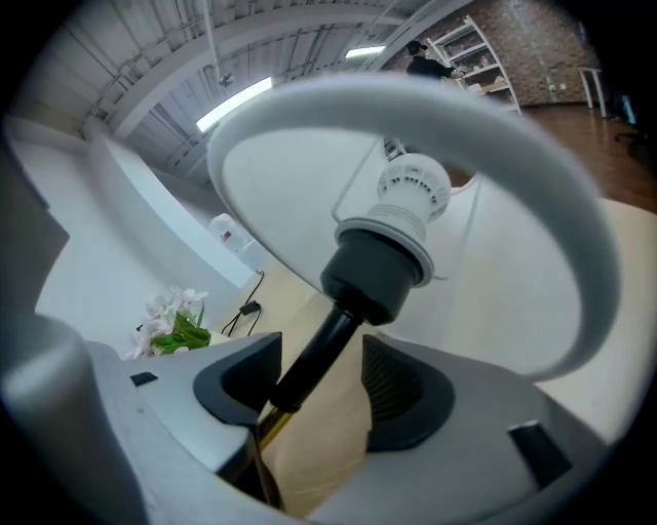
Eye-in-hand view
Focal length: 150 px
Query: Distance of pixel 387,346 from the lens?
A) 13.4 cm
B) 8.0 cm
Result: B
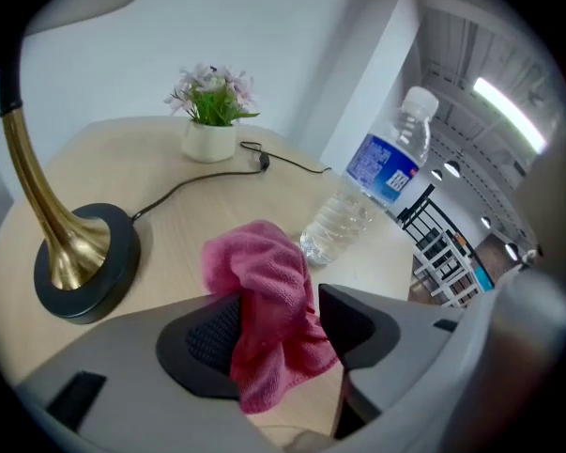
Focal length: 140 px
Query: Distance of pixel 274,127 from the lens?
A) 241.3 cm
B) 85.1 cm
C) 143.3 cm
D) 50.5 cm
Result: B
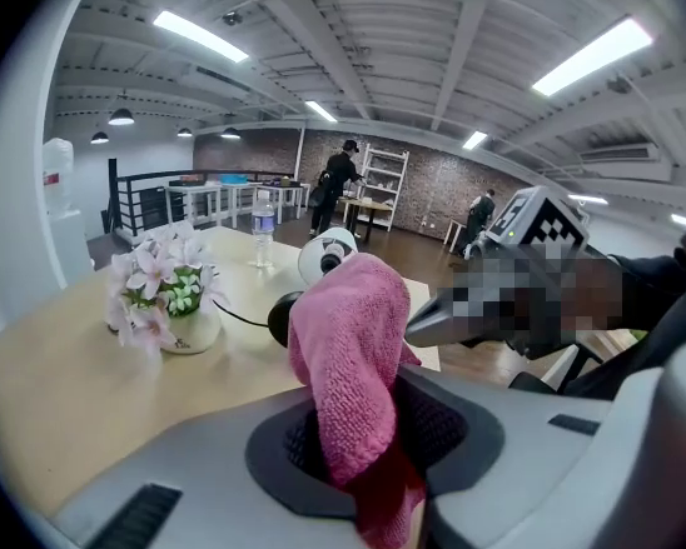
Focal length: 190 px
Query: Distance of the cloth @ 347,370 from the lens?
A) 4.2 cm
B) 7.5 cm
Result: B
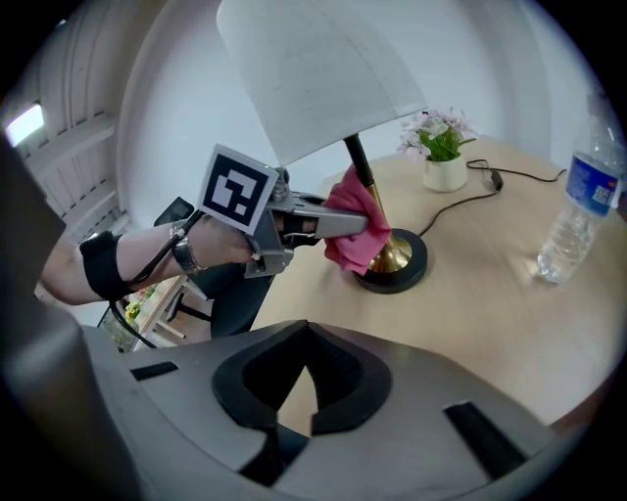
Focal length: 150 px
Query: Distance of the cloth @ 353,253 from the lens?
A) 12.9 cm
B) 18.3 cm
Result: B
